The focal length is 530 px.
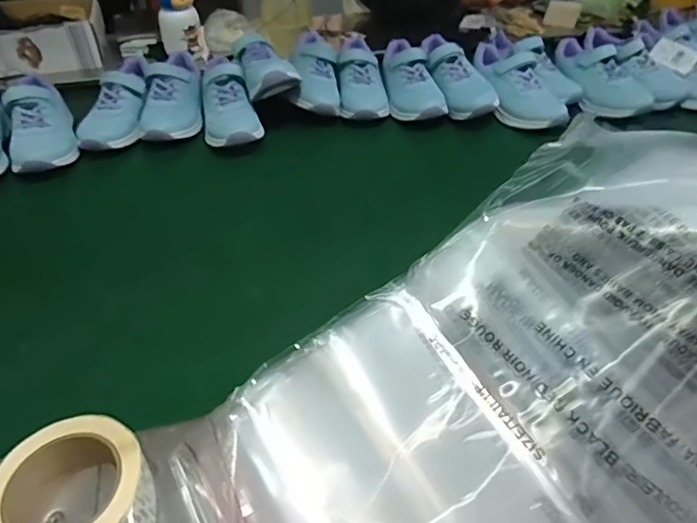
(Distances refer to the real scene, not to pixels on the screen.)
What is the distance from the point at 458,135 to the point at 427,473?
2.343ft

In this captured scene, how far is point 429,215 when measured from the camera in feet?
3.05

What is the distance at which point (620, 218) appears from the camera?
31.1 cm

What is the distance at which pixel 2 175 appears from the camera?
0.77 m

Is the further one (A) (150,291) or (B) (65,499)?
(A) (150,291)

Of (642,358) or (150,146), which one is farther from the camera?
(150,146)

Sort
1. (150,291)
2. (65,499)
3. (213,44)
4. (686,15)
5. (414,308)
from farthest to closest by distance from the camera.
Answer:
(686,15)
(213,44)
(150,291)
(65,499)
(414,308)

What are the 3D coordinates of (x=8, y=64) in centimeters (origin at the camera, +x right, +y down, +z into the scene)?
(-63.2, -36.6, 96.6)

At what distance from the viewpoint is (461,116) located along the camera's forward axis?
89.7 cm

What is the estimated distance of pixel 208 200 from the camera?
2.895 feet

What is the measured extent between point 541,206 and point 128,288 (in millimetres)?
486

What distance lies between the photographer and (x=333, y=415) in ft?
1.13

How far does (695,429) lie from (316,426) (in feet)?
0.69

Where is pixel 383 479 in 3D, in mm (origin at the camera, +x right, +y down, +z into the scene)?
(21, 132, 329)

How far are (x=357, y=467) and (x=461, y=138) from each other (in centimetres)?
71.1

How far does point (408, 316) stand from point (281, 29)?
0.88m

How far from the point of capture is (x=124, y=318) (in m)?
0.60

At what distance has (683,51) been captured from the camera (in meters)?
0.99

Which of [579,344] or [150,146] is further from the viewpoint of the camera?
[150,146]

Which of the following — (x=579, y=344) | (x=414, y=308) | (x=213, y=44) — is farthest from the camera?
(x=213, y=44)

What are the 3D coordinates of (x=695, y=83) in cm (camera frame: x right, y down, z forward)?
(62.4, -32.2, 94.7)

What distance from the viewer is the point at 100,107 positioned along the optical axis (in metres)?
0.85

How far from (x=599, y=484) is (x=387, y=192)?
683 mm
